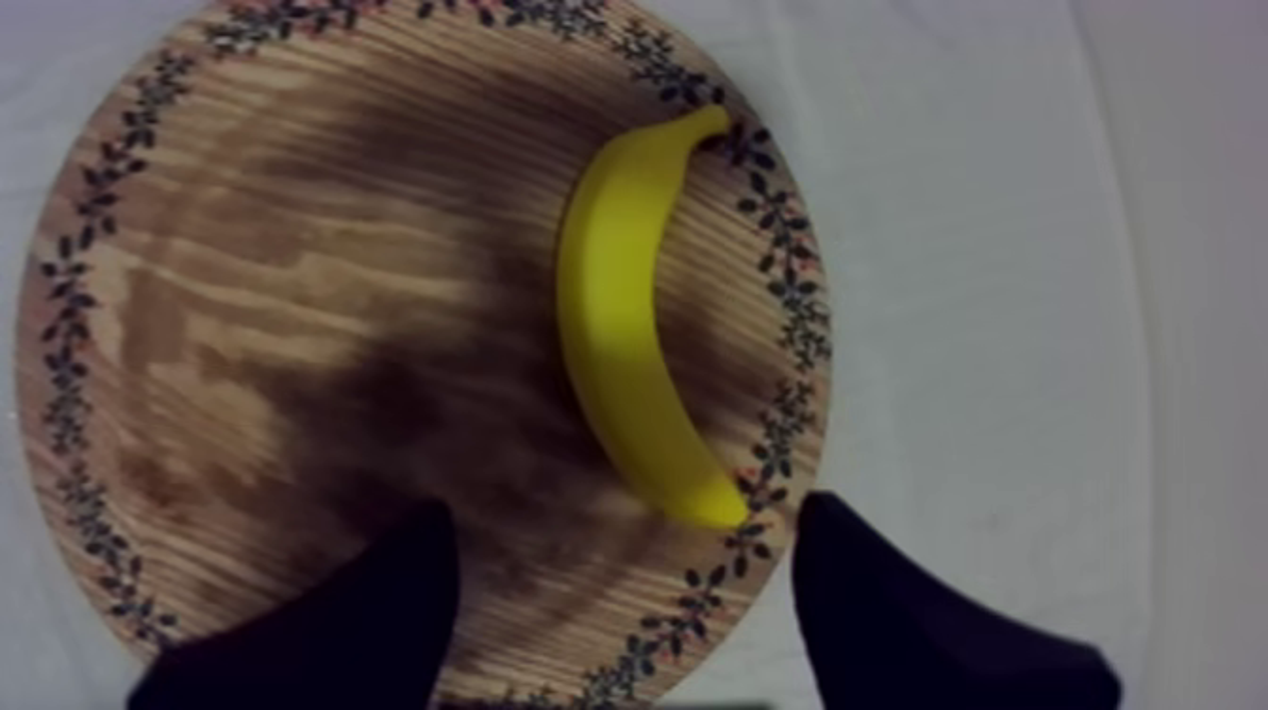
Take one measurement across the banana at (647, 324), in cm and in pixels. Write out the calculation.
True size ≈ 12.5 cm
Opposite edges: (638, 129), (656, 506)
Apparent size = √((656 − 638)² + (506 − 129)²) = 377 px
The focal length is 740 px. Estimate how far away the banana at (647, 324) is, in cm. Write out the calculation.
Depth = focal length × true size ÷ apparent size = 740 × 12.5 ÷ 377 = 24.5 cm
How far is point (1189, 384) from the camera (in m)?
0.331
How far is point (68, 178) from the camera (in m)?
0.191
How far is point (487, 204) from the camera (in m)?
0.241
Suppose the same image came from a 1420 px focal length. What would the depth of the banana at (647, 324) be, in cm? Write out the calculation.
Depth = focal length × true size ÷ apparent size = 1420 × 12.5 ÷ 377 = 47.1 cm
